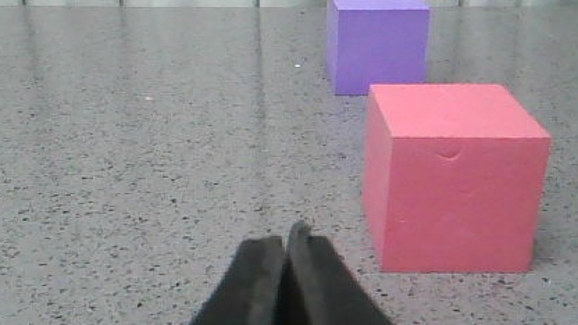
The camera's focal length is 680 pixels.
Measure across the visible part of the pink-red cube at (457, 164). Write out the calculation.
Physical size ~ 8.1 cm
Opposite edges: (457, 85), (457, 271)
Size in pixels = 271 - 85 = 186 px
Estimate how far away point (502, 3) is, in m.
0.718
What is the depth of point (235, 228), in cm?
30.6
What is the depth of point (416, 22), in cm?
44.7
